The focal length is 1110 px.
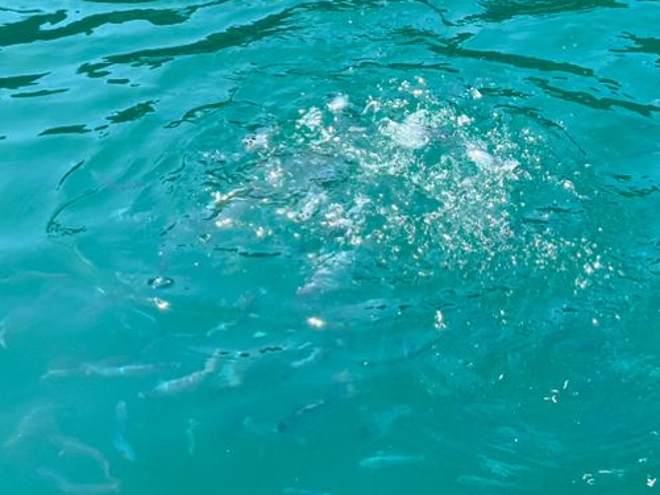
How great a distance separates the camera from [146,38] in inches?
518

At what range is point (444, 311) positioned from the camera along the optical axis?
8197 millimetres

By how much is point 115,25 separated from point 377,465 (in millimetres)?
8184

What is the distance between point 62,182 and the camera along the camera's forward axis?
410 inches

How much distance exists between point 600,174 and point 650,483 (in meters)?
3.83

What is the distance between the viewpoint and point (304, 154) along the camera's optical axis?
1022 cm

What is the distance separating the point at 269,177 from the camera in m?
9.96

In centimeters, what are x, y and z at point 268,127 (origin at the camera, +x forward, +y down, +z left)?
(1084, -114, 56)

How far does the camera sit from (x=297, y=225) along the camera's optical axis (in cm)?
929

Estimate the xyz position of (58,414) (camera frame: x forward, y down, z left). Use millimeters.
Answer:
(7805, 1124, 1792)

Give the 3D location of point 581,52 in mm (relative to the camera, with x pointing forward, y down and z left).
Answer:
(12257, -2198, -2817)

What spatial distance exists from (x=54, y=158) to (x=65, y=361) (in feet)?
10.3

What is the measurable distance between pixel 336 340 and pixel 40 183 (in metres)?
3.72

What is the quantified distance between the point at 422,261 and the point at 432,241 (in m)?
0.28

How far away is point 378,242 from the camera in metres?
8.96

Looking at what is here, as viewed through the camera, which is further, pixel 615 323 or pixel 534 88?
pixel 534 88

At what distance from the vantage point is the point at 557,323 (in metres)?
7.97

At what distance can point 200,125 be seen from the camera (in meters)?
11.0

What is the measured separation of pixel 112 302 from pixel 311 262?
1.52m
